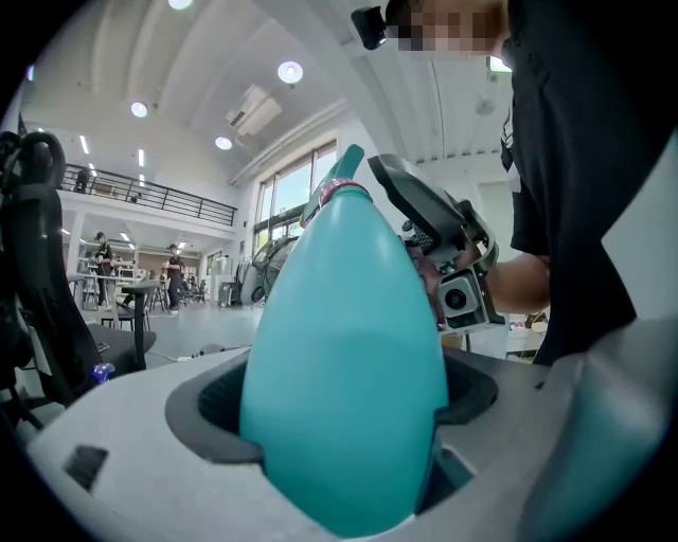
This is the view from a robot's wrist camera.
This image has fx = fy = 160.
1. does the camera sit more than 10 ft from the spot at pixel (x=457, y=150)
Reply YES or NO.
NO
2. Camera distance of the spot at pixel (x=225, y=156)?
14.0 ft
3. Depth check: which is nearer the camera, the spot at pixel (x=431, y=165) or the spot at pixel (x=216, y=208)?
the spot at pixel (x=431, y=165)
